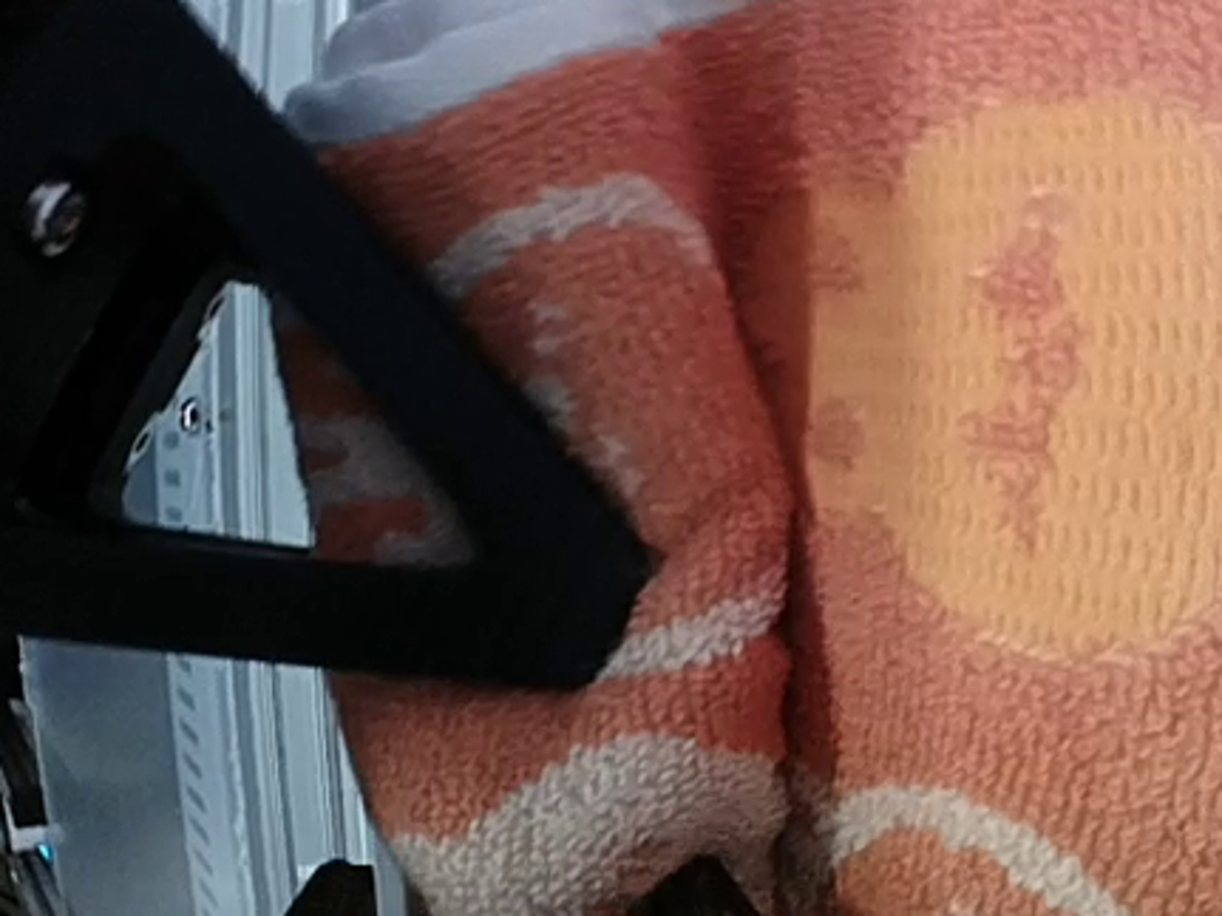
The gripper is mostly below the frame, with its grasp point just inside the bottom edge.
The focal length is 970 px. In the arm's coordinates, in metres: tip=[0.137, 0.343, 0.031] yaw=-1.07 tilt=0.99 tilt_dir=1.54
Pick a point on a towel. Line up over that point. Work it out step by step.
Towel: at (939, 256)
Where the gripper would land: (656, 842)
Offset right in the image ≈ 0.034 m
Offset up in the image ≈ 0.065 m
Image right, in the arm's axes = (cos(yaw), sin(yaw)) = (cos(-1.07), sin(-1.07)) = (0.480, -0.877)
Image up, in the arm's axes = (-sin(yaw), cos(yaw)) = (0.877, 0.480)
Move = offset right × image right + offset up × image up = 0.034 × (0.480, -0.877) + 0.065 × (0.877, 0.480) = (0.073, 0.001) m
New position = tip + move = (0.137, 0.343) + (0.073, 0.001) = (0.210, 0.344) m
Length of the move = √(0.073² + 0.001²) = 0.073 m
Already lined up (within 0.02 m)? 0.073 ≥ 0.02, so no
